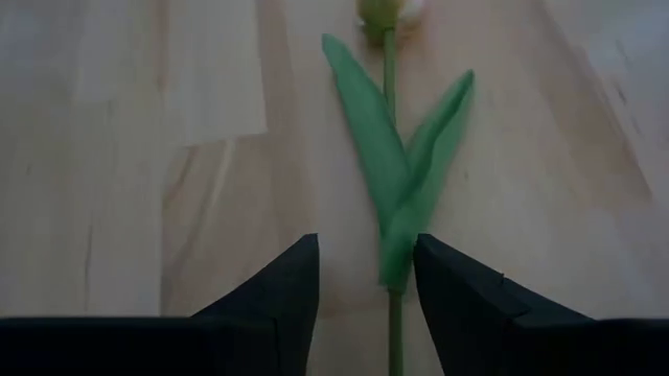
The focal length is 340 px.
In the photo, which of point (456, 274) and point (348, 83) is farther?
point (348, 83)

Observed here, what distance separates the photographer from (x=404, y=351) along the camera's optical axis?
0.359 feet

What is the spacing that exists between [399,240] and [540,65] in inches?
4.05

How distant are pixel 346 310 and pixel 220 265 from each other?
49 millimetres

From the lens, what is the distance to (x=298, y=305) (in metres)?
0.070

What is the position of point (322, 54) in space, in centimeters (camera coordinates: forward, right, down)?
(15.6, -0.7, -6.2)

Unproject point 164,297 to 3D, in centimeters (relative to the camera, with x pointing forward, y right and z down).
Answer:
(12.1, -6.2, 3.9)

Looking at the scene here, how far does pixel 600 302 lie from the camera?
111mm

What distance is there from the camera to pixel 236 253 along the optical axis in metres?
0.125

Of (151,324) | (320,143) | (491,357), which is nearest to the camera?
(151,324)

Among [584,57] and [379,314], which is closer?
[379,314]

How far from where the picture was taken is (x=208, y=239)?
0.419 ft

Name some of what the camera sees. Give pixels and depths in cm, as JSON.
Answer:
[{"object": "stem", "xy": [395, 324], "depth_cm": 11.2}, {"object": "leaves", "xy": [402, 166], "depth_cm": 12.4}]

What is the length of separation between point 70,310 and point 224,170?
0.243 feet

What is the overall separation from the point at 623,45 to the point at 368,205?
0.441 feet

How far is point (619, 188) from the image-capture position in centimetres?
12.4

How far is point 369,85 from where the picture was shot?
0.457 ft

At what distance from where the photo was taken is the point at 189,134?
0.145m
